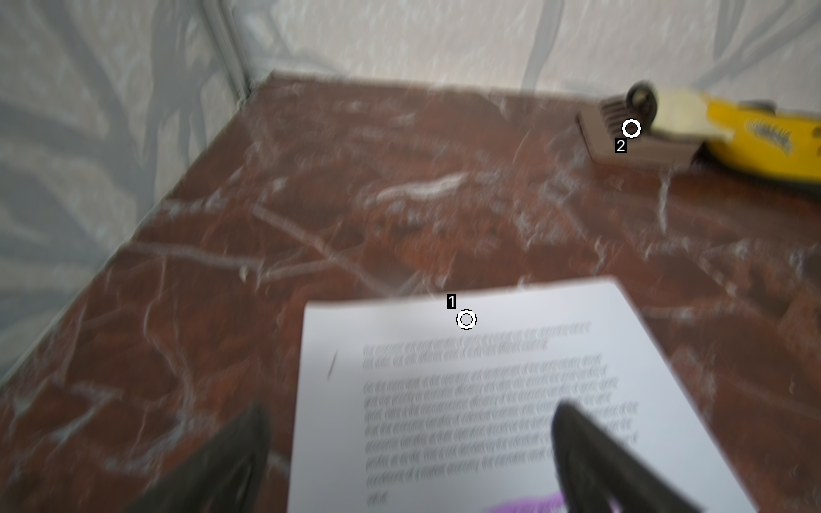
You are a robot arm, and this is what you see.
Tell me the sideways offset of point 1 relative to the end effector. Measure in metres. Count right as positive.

+0.037

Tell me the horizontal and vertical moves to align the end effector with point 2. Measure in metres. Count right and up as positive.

(+0.220, +0.064)

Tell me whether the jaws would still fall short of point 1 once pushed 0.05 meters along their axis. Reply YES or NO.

YES.

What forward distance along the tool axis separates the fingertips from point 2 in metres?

0.244

